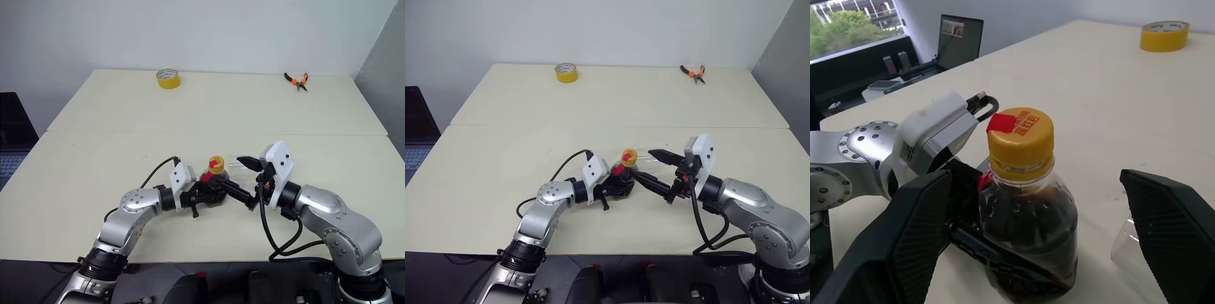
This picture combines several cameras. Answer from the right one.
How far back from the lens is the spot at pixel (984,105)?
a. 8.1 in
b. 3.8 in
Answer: a
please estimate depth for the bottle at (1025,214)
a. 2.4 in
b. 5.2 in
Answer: b
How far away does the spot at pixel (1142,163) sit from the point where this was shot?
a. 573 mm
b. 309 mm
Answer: b
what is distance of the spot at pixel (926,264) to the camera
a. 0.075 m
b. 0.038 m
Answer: a
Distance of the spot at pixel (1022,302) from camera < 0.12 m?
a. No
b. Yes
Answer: a
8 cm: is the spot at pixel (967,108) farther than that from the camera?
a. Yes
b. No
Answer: a
